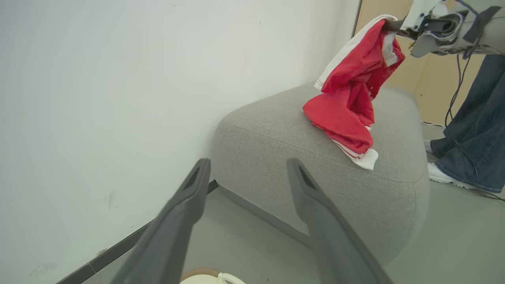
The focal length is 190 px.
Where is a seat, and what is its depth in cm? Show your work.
Pixel: (284, 129)
Edges: (221, 121), (429, 191)
Size in pixels = √((429 - 221)² + (191 - 121)²) = 219 px
Actual size ≈ 50.4 cm
Depth = focal length · actual size / size in pixels = 190 · 50.4 / 219 = 43.7 cm
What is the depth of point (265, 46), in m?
0.681
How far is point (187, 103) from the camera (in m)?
0.519
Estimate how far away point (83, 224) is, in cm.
40.6
